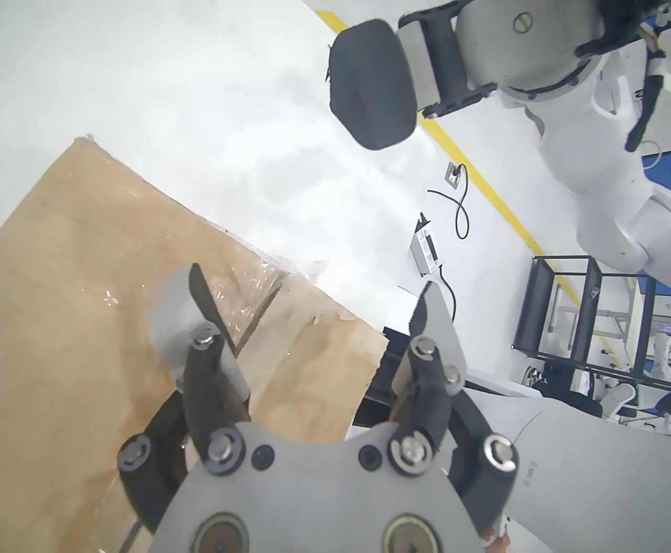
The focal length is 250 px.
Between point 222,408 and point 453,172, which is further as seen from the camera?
point 453,172

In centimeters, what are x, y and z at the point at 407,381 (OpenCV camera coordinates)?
(3.0, 3.4, 8.5)

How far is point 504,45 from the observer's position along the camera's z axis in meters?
0.106

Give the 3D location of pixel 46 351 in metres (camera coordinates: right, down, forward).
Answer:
(-0.122, 0.031, 0.103)

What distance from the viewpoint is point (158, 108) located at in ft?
0.824

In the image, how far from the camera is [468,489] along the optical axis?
2.40 inches

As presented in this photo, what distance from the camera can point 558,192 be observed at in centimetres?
223.1

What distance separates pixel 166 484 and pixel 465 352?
6.150ft

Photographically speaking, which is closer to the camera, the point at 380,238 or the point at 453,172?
the point at 380,238

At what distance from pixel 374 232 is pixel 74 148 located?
375mm

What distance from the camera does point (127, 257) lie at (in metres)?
0.118

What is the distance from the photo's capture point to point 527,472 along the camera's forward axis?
34.8cm

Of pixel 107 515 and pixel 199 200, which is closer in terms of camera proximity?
pixel 107 515

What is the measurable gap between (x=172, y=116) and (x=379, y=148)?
0.250 m

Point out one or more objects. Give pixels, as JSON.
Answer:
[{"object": "crumpled clear tape", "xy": [251, 292]}]

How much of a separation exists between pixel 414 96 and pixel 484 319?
1946mm

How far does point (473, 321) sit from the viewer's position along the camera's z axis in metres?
1.625

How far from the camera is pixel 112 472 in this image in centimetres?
11.7
